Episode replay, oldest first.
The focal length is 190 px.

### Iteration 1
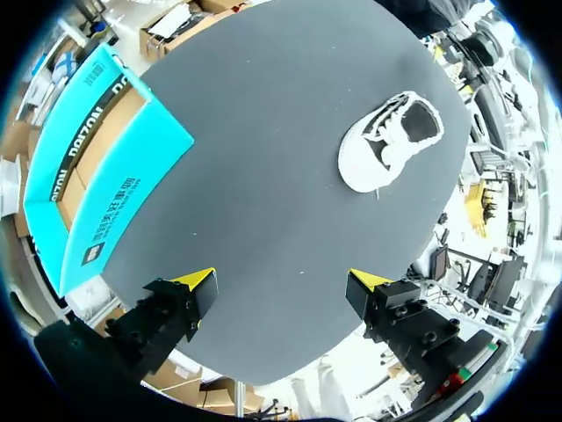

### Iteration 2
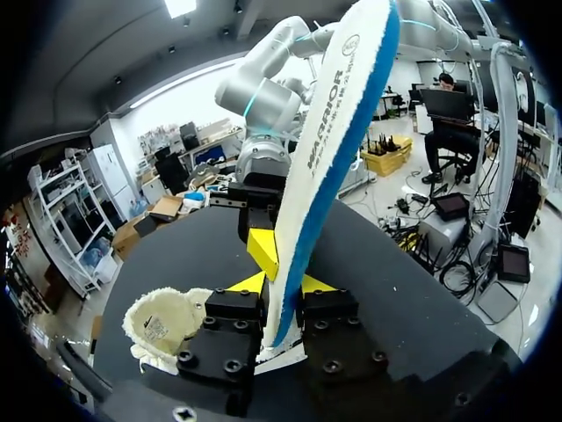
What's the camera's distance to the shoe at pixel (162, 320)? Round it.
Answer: approx. 13 cm
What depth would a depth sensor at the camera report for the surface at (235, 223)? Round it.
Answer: approx. 44 cm
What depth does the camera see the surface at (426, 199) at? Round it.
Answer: approx. 135 cm
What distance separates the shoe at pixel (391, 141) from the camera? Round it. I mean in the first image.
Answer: approx. 22 cm
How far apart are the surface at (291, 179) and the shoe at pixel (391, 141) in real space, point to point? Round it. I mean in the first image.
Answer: approx. 16 cm
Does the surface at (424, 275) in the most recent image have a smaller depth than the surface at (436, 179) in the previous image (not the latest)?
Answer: yes
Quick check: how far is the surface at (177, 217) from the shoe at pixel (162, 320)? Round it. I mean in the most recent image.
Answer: approx. 126 cm
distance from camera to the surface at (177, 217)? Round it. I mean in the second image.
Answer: approx. 121 cm
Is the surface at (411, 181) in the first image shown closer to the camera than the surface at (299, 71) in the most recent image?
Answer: yes
